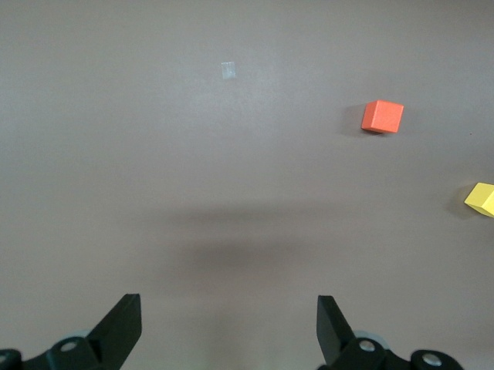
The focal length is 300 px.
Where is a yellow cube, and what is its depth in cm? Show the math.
Pixel: (482, 199)
Edge pixels: (478, 183), (478, 212)
Apparent span = 212 - 183 = 29 px
True span ≈ 6.0 cm
Depth = focal length × true span / apparent span = 300 × 6.0 / 29 = 62.1 cm
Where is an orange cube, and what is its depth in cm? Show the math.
Pixel: (381, 116)
Edge pixels: (363, 113), (400, 120)
Apparent span = √((400 - 363)² + (120 - 113)²) = 38 px
True span ≈ 6.4 cm
Depth = focal length × true span / apparent span = 300 × 6.4 / 38 = 50.5 cm
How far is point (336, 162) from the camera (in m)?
0.585
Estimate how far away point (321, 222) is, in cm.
60.6
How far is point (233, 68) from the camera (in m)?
0.551
